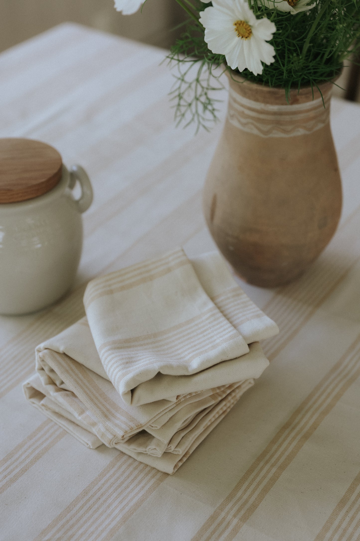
Query: What is the distance between the vase neck rim near <278, 91> and the jar handle near <85, 187>, measured point to point?
a. 23.9 centimeters
b. 5.0 centimeters
c. 2.3 centimeters
d. 11.0 centimeters
Result: a
Query: What is the distance between the terracotta vase near <273, 183> and the spot at pixel <217, 18>, measured point to point?
a. 10.1 centimeters
b. 46.6 centimeters
c. 21.7 centimeters
d. 4.7 centimeters
Result: c
Query: What is the distance between the spot at pixel <133, 226> and the white flower petal near <216, 19>, measured point to point?
a. 87.7 centimeters
b. 40.3 centimeters
c. 129.3 centimeters
d. 59.5 centimeters
Result: b
